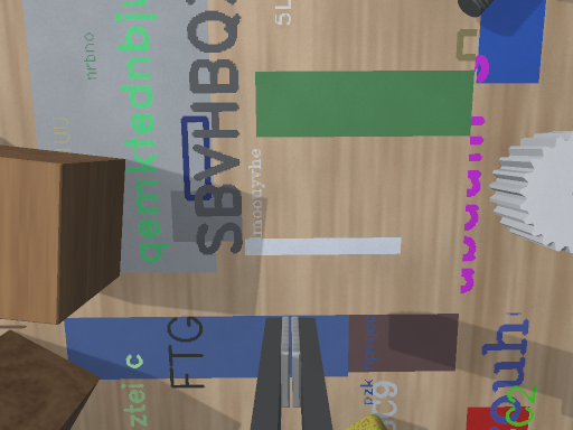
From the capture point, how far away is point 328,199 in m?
0.163

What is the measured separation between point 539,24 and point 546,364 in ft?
0.450

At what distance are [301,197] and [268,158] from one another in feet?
0.066

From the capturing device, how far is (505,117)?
15.8cm

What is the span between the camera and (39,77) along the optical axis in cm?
15.4

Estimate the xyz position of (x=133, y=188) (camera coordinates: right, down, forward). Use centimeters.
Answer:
(-6.0, -1.0, 16.1)

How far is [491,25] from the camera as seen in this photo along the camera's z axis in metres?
0.153

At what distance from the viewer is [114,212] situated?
15.4 centimetres

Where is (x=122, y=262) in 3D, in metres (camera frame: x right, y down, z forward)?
(-0.066, 0.019, 0.166)

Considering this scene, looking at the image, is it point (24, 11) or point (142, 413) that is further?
point (142, 413)

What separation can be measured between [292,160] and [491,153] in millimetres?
78

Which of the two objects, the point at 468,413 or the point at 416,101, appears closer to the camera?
the point at 416,101

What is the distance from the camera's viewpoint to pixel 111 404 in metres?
0.176

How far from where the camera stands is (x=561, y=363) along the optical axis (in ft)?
0.574

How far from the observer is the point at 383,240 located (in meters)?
0.165

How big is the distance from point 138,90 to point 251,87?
43mm

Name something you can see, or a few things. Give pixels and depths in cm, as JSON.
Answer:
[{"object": "gear", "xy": [537, 189], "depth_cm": 14.1}, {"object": "cube", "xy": [57, 231], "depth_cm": 11.6}]
